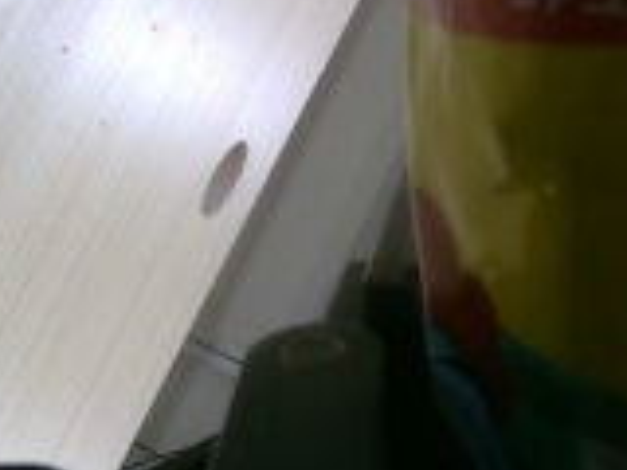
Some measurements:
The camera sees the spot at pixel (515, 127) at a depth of 0.059 m.
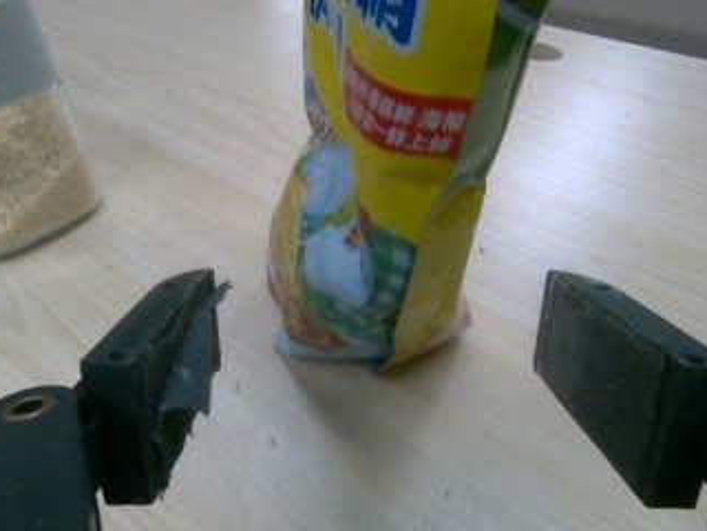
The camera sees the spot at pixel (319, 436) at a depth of 0.159 m.
